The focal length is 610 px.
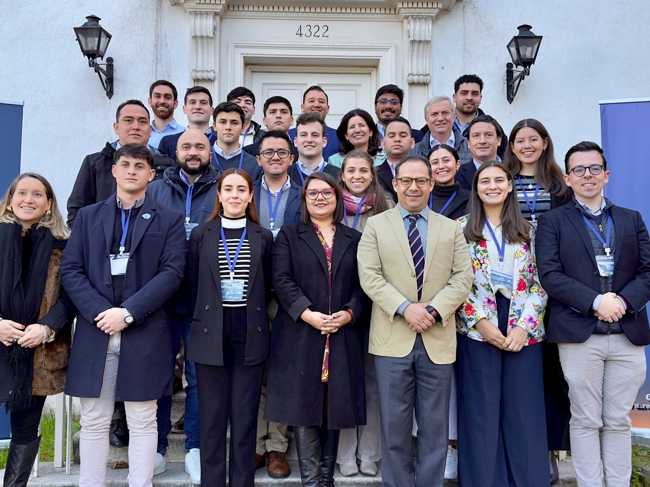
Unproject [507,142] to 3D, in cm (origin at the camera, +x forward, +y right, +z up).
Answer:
(456, 138, 77)

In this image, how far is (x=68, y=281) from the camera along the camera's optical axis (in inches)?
127

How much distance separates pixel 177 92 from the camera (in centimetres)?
577

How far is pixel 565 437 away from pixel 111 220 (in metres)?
2.89

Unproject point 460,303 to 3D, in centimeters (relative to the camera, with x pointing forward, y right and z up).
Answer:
(322, 72, -32)

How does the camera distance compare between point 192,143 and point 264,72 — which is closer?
point 192,143

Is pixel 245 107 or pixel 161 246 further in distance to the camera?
pixel 245 107

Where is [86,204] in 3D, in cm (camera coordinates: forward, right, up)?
(426, -167, 27)

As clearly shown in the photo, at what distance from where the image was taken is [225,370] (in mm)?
3246

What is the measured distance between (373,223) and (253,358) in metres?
0.97

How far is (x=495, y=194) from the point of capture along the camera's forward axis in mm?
3406

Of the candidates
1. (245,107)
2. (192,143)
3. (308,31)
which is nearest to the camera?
(192,143)

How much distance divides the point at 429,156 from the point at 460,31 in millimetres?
3072

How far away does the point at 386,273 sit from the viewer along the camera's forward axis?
3309 mm

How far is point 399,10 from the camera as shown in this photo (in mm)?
6314

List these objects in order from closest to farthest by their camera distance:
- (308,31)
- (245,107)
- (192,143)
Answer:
(192,143)
(245,107)
(308,31)

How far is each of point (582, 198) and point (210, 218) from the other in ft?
7.08

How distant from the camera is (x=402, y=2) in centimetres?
625

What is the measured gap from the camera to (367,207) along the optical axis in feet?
12.1

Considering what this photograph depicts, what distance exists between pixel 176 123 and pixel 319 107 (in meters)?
1.26

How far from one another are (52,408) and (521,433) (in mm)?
4309

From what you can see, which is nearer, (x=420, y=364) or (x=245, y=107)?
(x=420, y=364)

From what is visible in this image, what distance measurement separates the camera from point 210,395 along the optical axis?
10.6ft
